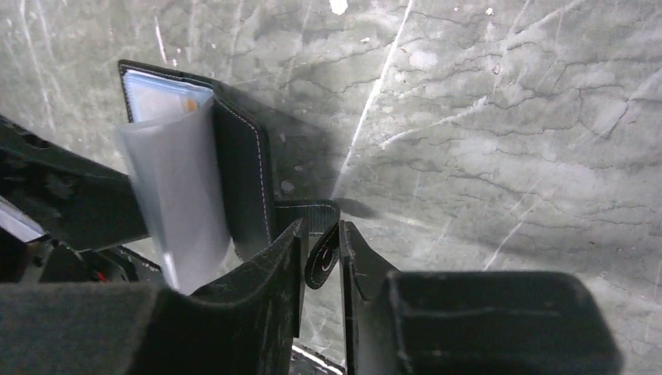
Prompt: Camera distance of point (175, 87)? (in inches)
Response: 7.3 in

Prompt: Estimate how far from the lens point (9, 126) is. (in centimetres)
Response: 14.7 cm

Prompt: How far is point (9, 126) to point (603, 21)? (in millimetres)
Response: 226 mm

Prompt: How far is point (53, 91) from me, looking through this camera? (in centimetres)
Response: 28.7 cm

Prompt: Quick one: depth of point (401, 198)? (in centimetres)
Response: 15.3 cm

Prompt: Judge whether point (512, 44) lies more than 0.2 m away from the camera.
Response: no

